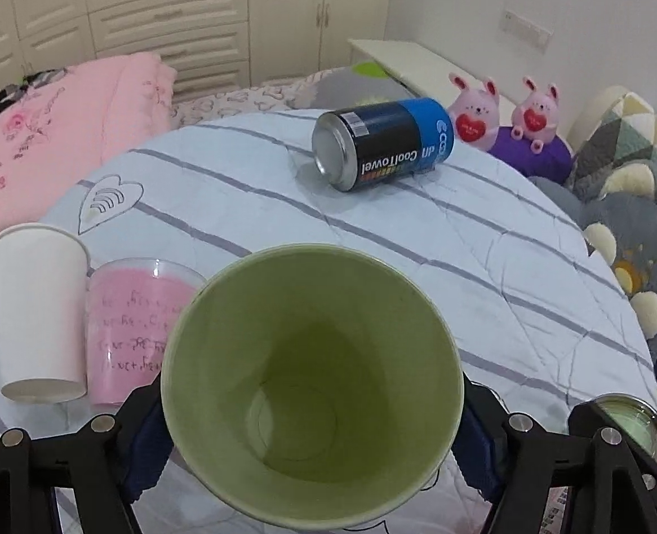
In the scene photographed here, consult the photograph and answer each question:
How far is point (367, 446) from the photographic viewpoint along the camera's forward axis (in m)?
0.113

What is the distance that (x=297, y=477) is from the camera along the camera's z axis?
0.114 meters

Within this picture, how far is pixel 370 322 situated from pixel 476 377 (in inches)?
4.49

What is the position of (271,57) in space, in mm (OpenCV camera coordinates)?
(-289, -1102, 1572)

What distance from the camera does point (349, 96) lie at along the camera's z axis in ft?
3.383

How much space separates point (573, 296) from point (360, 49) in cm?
141.8

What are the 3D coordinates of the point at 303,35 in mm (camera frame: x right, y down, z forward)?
(-114, -1217, 1538)

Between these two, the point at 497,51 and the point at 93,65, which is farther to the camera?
the point at 497,51

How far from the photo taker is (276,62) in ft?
5.263

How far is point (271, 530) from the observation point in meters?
0.126

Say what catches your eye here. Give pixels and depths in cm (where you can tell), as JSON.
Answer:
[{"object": "blue-and-black can", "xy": [384, 143], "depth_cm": 24.4}, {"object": "white paper cup", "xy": [38, 312], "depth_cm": 12.7}, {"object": "clear cup", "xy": [133, 322]}, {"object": "green cup", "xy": [311, 385], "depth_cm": 14.8}]

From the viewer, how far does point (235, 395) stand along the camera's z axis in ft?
0.389

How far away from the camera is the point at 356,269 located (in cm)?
10.2

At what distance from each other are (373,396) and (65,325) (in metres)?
0.151

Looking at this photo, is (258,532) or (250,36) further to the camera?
(250,36)

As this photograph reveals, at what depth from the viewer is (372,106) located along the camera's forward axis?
25.3 centimetres

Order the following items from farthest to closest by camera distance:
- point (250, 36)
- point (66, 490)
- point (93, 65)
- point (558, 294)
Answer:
1. point (250, 36)
2. point (93, 65)
3. point (558, 294)
4. point (66, 490)

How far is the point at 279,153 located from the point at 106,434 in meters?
0.275
